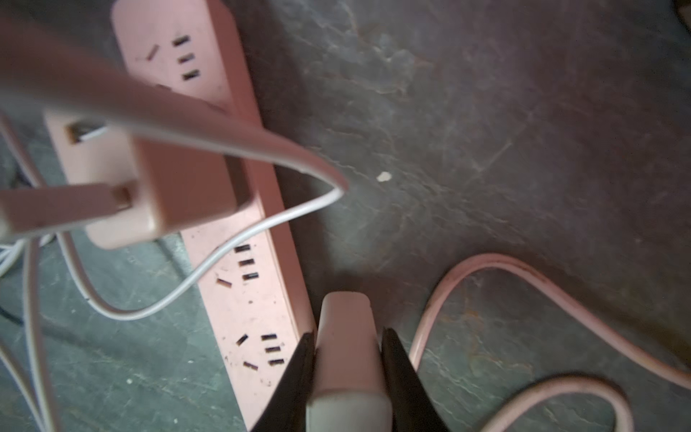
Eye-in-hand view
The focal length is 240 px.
please estimate depth for the white charger @ x=348, y=377
Use centimeters.
7.1 centimeters.
Tell me: the strip @ x=261, y=299 or pixel x=585, y=375, which is nearer the camera?
The strip @ x=261, y=299.
Let me know the depth of pixel x=82, y=40. Use centimeters.
12.8 centimeters.
What is the distance between the camera and pixel x=410, y=15 in centimeters?
12.5 centimeters.
